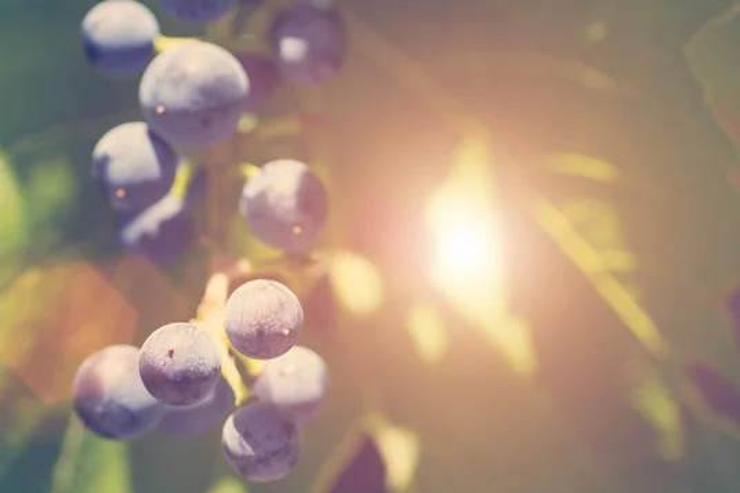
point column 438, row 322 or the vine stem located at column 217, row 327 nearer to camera the vine stem located at column 217, row 327
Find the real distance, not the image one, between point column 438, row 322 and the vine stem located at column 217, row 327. 1.7in
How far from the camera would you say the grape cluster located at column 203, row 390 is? 6.0in
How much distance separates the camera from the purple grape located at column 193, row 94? 6.5in
